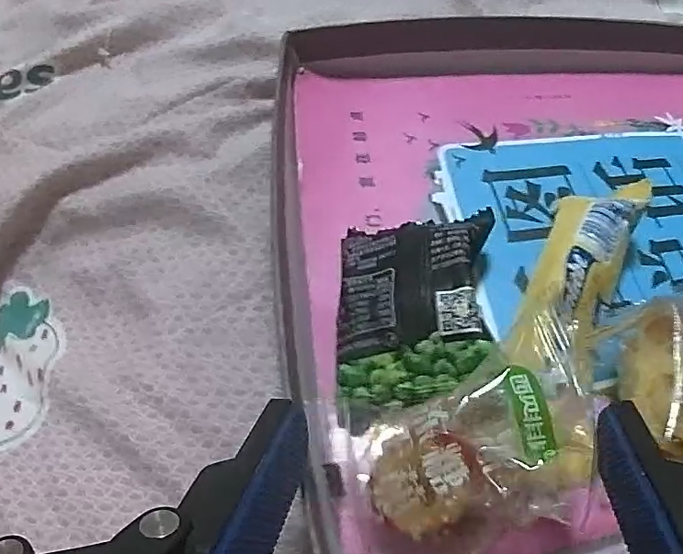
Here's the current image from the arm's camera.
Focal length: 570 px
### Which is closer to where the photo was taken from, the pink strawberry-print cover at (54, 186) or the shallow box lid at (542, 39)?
pink strawberry-print cover

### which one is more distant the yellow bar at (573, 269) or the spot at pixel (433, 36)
spot at pixel (433, 36)

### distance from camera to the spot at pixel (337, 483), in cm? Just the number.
15.1

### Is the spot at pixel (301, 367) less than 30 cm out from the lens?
Yes

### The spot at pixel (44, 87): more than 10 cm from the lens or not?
Yes

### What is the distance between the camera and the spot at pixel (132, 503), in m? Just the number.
0.148

